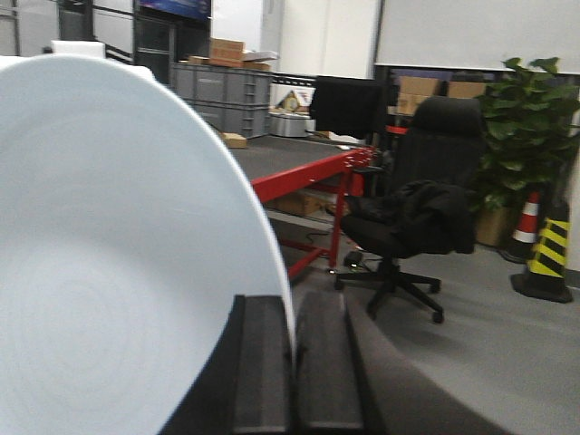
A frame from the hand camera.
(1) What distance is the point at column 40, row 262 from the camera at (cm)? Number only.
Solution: 16.5
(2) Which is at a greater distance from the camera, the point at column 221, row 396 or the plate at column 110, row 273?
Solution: plate at column 110, row 273
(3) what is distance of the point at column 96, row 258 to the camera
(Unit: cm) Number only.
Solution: 16.1
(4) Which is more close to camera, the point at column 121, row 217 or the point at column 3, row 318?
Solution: point at column 121, row 217
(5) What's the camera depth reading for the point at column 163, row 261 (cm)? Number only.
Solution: 15.0
